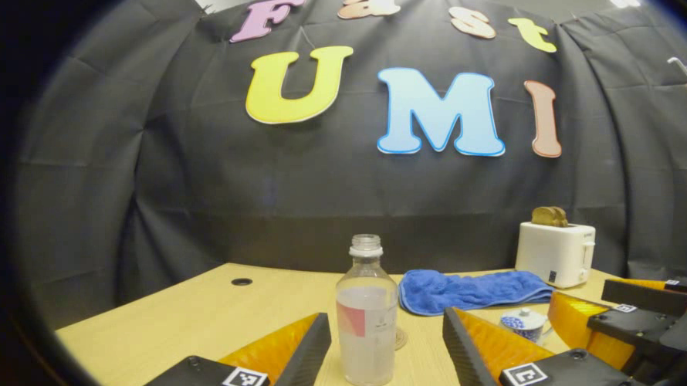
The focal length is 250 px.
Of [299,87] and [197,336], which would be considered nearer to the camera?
[197,336]

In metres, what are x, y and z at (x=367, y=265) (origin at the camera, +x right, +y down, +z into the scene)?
(0.021, 0.076, 0.219)

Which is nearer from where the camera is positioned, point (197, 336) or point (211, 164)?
point (197, 336)

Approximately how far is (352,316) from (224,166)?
687 millimetres

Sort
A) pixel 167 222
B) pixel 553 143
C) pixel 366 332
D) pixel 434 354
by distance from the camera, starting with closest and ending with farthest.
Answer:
pixel 366 332 < pixel 434 354 < pixel 553 143 < pixel 167 222

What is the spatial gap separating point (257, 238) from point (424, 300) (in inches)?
20.02

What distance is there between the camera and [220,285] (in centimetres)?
55.4

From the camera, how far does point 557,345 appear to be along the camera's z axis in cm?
19.2

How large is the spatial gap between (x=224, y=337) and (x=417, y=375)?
0.308m

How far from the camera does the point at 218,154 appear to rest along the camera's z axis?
729mm

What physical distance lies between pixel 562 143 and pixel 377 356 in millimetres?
852

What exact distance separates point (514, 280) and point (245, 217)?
758 mm

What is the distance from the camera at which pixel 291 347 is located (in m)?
0.094

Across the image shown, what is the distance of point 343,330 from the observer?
0.705ft

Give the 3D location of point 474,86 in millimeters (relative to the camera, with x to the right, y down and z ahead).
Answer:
(381, -379, 611)

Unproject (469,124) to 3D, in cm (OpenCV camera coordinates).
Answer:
(34.5, -22.4, 60.4)

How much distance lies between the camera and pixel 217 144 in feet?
2.402

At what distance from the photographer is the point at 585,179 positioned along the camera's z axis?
1.757 ft

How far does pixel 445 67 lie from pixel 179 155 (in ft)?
3.145

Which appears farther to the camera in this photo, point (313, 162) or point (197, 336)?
point (313, 162)

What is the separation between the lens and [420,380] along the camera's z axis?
0.686 ft

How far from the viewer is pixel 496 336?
8.2 centimetres

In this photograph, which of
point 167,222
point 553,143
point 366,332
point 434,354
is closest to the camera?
point 366,332
